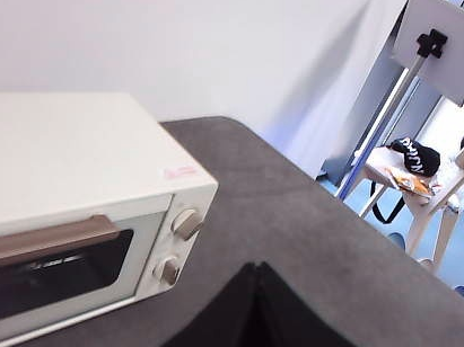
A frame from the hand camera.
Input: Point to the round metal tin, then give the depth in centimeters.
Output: Not in frame.
Input: Sideways distance, fingertips to the oven seen at (x=34, y=165)? I need it in centimeters. Round it. Use signs: + is left.
Output: 21
